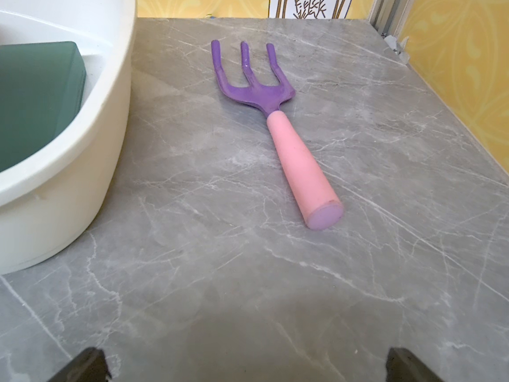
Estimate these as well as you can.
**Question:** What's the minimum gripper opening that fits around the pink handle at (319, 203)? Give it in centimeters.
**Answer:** 2.3 cm

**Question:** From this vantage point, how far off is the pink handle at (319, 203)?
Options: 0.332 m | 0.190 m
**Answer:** 0.190 m

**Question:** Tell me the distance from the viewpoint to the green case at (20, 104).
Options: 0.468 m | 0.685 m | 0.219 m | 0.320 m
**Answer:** 0.219 m

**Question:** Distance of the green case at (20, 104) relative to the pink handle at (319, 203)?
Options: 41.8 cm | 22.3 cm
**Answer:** 22.3 cm

